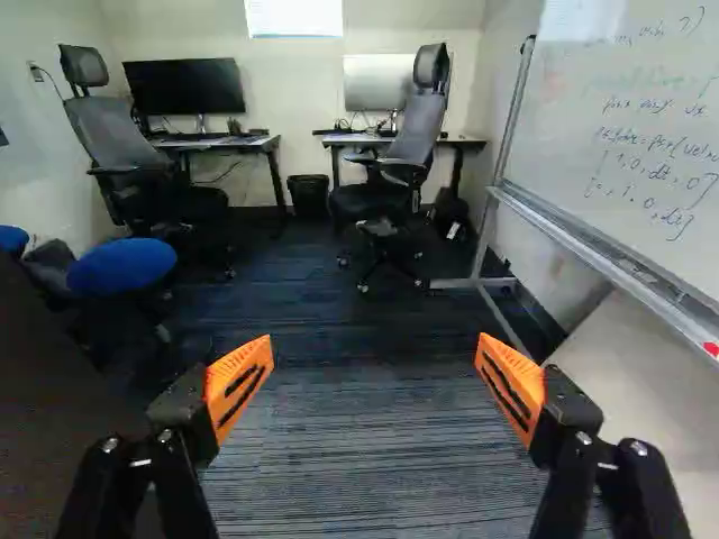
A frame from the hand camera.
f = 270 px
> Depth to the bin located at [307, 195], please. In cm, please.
248.5 cm
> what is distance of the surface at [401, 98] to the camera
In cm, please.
215.5 cm
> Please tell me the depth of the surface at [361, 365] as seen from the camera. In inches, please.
49.1 in
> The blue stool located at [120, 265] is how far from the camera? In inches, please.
33.8 in
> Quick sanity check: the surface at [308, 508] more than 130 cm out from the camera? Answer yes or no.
no
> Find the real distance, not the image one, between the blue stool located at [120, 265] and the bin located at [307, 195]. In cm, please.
179.8 cm
